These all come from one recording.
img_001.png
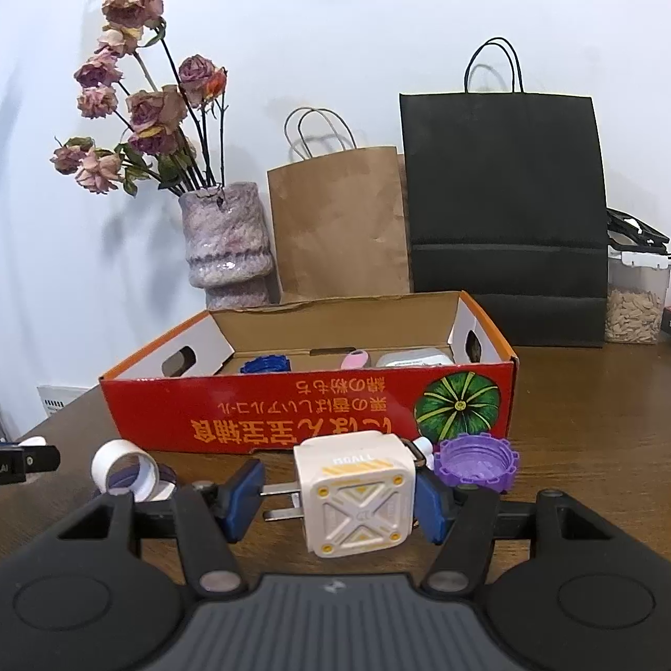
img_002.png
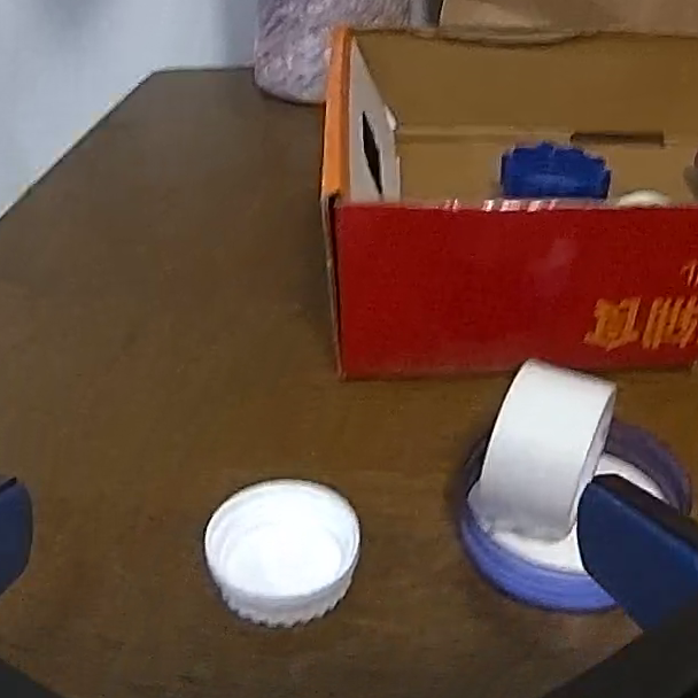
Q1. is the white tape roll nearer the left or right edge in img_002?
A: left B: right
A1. B: right

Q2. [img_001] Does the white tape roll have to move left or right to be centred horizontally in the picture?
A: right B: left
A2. A: right

